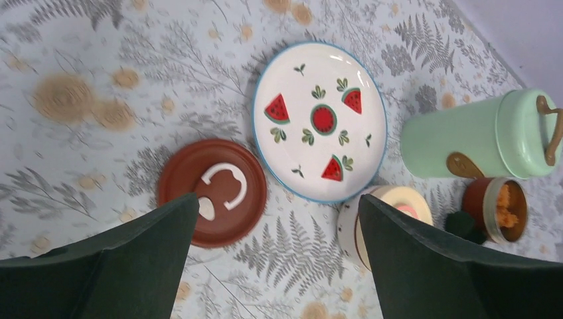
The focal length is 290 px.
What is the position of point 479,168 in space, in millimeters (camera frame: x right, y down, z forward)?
(249, 7, 358)

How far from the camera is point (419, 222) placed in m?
0.10

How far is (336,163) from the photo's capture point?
0.38m

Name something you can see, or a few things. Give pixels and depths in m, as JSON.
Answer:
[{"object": "dark-red lid", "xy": [179, 180], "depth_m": 0.282}, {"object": "floral tablecloth", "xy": [86, 100], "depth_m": 0.265}, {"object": "mint-green jar", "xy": [458, 136], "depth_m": 0.366}]

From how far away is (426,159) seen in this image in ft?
1.36

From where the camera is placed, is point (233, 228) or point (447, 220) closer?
point (233, 228)

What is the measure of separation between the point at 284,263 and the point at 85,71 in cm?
29.2

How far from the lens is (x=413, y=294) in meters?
0.09

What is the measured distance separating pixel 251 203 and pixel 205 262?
0.08 metres

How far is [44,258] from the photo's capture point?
0.224 feet

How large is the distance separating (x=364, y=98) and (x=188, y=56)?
0.784 feet

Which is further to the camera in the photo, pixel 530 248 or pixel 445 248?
pixel 530 248

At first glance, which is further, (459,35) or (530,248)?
(530,248)

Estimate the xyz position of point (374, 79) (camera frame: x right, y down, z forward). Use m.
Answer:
(0.127, -0.116, 0.398)

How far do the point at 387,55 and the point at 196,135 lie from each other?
0.32 metres

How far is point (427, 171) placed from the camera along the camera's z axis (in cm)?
42.9

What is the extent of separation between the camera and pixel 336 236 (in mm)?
383

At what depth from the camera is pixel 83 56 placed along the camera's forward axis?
10.46 inches
